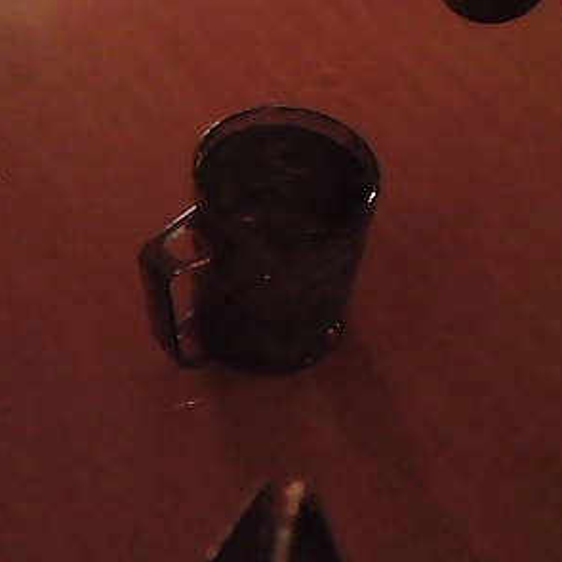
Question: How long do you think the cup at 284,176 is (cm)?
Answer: 12.0 cm

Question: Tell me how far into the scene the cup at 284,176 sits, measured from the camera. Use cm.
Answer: 38.6 cm

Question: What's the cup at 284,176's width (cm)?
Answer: 7.8 cm

